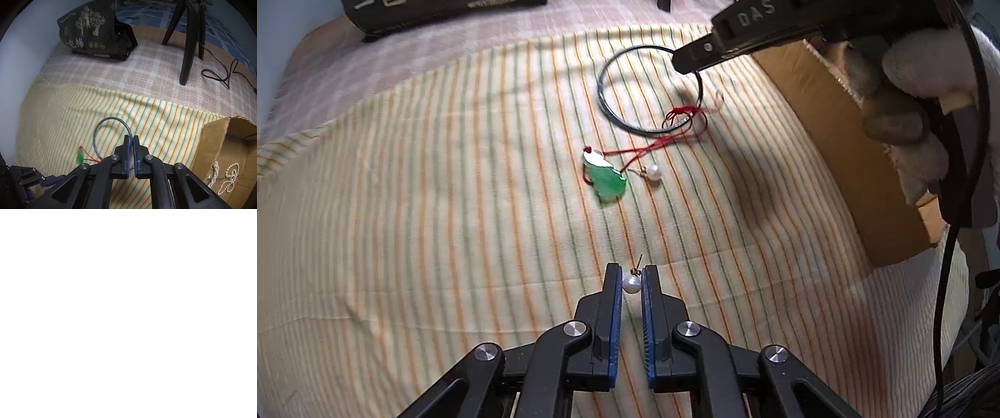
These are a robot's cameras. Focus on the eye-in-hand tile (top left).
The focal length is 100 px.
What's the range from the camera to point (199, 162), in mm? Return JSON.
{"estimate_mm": 91}
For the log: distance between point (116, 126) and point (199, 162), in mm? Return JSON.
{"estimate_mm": 134}
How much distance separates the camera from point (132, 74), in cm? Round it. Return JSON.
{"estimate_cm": 18}
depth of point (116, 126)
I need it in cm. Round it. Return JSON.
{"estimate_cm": 15}
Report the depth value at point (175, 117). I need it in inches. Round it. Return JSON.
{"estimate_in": 5}
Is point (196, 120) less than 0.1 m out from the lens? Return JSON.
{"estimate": false}
